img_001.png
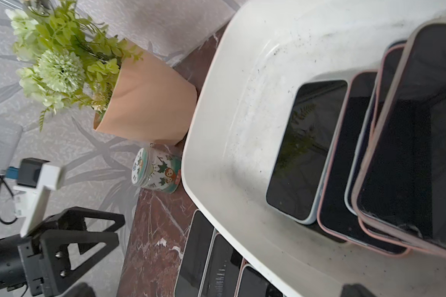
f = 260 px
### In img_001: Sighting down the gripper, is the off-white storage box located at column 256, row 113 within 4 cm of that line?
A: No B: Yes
A: No

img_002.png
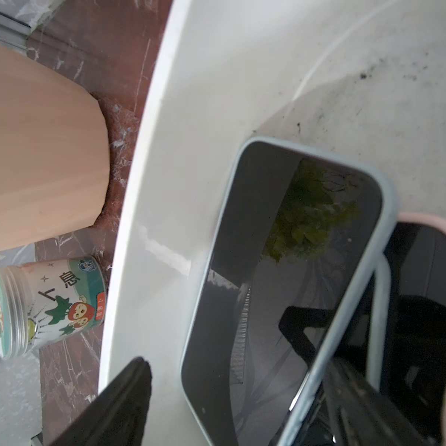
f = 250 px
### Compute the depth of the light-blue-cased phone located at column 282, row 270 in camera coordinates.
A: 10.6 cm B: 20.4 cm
A: 10.6 cm

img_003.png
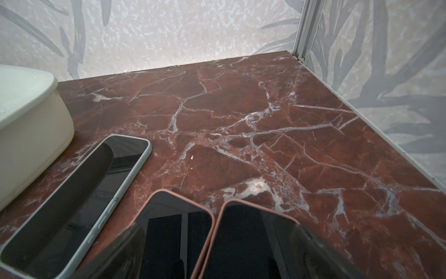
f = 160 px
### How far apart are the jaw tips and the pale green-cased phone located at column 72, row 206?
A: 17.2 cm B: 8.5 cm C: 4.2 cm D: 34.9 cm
A: 17.2 cm

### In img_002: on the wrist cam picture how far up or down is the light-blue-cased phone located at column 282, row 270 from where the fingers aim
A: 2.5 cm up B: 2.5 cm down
A: 2.5 cm up

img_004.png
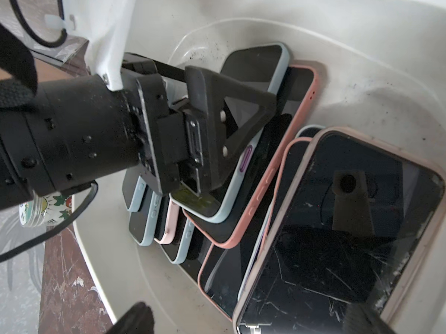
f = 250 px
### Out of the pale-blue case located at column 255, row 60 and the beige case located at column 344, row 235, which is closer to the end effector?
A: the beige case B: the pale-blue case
A: the beige case

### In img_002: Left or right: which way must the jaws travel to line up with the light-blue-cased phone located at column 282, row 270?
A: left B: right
B: right

